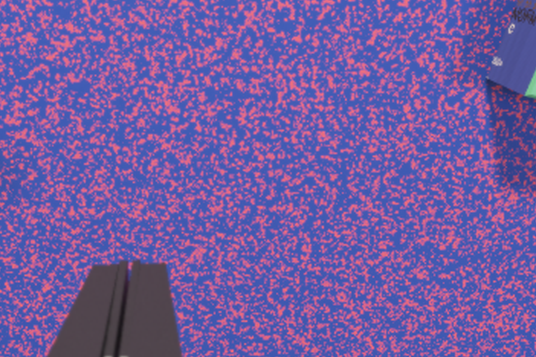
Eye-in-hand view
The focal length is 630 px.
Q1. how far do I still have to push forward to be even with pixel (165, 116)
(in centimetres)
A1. about 7.6 cm

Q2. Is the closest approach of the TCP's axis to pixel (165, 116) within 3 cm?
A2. yes

